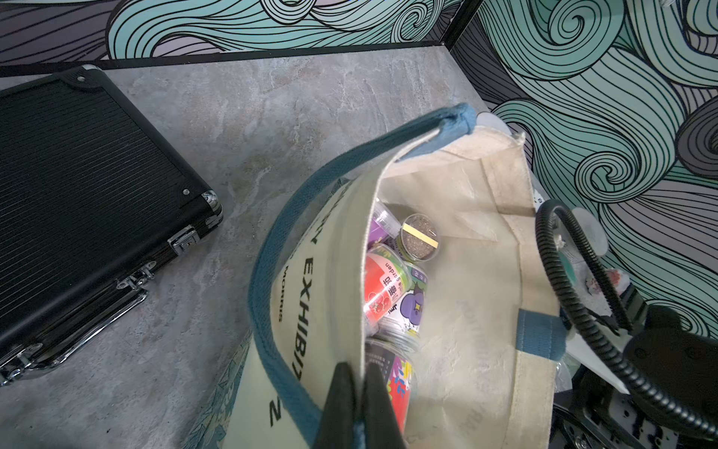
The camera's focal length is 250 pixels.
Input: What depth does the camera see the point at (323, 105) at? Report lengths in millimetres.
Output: 460 millimetres
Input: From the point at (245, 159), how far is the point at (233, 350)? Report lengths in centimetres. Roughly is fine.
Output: 24 centimetres
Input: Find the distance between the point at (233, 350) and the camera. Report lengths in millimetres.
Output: 281 millimetres
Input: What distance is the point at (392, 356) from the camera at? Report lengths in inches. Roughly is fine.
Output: 9 inches
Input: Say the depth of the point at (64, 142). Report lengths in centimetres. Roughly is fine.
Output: 24 centimetres
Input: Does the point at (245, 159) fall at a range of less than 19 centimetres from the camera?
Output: no
